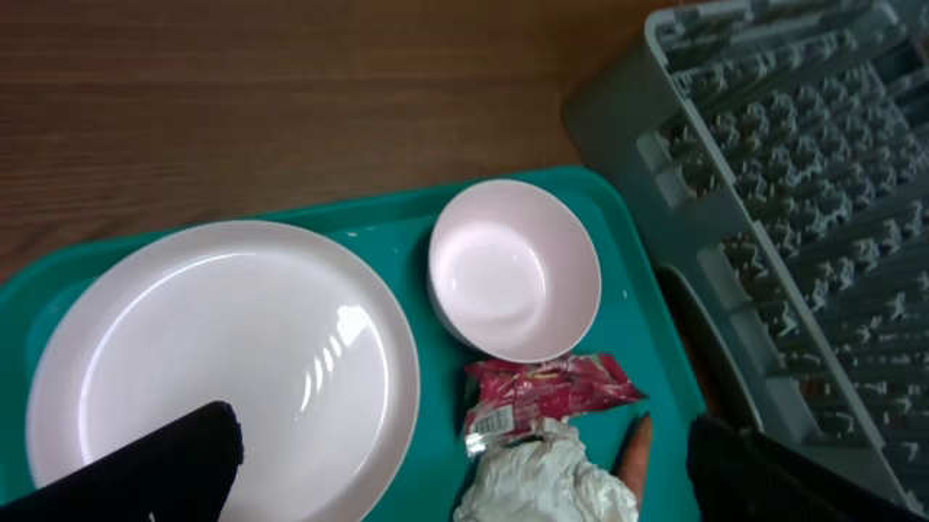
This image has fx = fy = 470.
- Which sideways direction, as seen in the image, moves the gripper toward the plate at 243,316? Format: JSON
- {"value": "left"}
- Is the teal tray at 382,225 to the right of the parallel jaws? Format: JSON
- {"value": false}
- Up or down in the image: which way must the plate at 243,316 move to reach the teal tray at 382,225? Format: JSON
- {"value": "up"}
